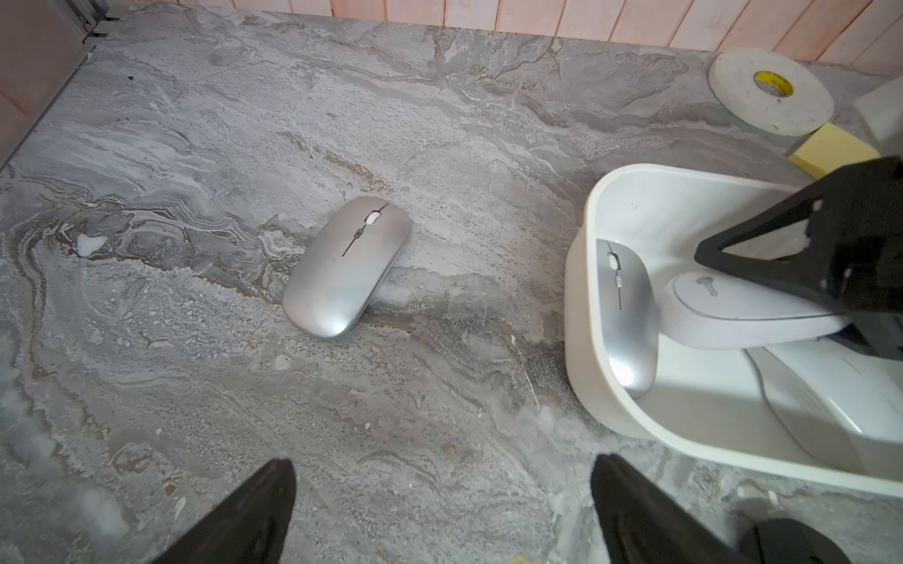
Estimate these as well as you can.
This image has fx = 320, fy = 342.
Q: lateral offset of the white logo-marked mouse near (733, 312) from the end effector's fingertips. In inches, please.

right 6.4 inches

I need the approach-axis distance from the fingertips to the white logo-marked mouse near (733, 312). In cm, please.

roughly 9.0 centimetres

